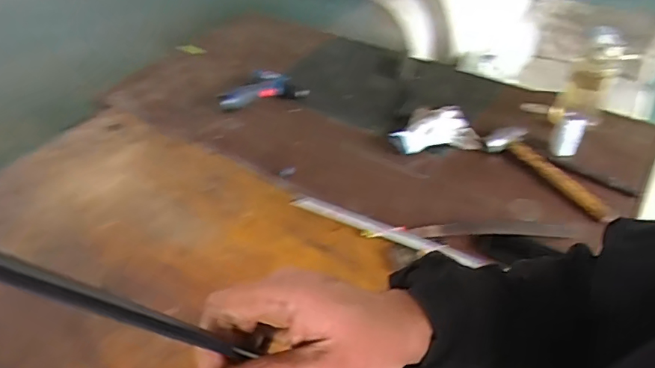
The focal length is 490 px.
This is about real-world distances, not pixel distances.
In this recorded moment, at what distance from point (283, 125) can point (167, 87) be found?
0.512 m

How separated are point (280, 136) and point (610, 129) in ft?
2.516

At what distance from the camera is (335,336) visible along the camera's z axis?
0.959 feet

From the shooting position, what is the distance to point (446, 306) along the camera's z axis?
34.3 centimetres

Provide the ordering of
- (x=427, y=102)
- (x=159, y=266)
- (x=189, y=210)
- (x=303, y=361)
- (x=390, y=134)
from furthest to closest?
1. (x=427, y=102)
2. (x=390, y=134)
3. (x=189, y=210)
4. (x=159, y=266)
5. (x=303, y=361)

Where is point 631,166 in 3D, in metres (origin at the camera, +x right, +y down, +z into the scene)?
(0.741, -0.043, 1.190)

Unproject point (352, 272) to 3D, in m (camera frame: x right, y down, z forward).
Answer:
(0.047, 0.167, 0.918)

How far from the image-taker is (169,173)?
1.146 meters

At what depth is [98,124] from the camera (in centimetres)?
125.9

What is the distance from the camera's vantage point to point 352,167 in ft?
3.770

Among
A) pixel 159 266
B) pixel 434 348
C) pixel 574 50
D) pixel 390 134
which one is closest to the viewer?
pixel 434 348

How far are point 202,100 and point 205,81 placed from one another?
0.191 feet

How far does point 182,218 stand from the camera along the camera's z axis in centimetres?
100.6

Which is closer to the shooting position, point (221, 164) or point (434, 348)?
point (434, 348)

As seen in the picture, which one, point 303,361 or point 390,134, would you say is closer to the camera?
point 303,361

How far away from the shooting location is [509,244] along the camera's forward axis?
0.940 meters

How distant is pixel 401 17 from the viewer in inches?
68.93

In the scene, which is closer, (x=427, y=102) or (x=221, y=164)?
(x=221, y=164)

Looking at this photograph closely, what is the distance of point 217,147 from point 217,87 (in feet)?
0.939

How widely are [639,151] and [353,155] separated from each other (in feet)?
2.268

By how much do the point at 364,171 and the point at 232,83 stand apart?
545 millimetres

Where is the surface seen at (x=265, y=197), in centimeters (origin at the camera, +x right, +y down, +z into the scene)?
(-13.3, 3.0, 104.6)

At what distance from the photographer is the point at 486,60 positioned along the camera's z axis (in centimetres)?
165.9
